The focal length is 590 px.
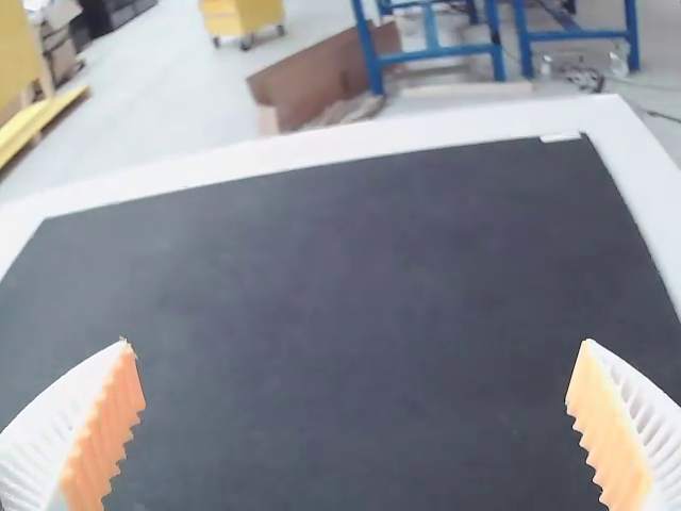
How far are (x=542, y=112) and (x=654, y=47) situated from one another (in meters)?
3.09

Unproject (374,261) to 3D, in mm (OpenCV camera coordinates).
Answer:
(29, -8, 685)

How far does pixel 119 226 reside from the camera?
2.978ft

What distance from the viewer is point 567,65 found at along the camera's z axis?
2.98 metres

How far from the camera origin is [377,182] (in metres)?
0.83

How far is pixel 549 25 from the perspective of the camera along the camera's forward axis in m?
3.34

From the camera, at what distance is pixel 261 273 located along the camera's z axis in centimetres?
71.3

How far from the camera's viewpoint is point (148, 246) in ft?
2.72

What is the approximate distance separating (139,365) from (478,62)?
9.914ft

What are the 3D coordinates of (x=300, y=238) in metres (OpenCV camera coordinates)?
(-0.062, -0.037, 0.755)

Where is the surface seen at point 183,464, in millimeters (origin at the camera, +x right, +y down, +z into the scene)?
(-153, 183, 499)

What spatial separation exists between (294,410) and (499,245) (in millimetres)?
303

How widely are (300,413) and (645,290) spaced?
0.38 metres

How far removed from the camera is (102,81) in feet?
15.76

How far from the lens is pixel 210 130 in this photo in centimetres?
311.9

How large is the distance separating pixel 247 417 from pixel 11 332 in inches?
17.99

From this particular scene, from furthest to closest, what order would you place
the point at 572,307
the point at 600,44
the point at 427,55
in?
the point at 600,44 → the point at 427,55 → the point at 572,307

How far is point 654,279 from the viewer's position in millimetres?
554

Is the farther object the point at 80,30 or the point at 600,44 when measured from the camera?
the point at 80,30

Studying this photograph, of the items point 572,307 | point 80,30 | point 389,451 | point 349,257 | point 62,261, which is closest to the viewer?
point 389,451

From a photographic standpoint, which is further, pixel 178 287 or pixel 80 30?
pixel 80 30

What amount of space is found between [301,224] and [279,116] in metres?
2.13

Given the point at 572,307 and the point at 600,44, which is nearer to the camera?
the point at 572,307
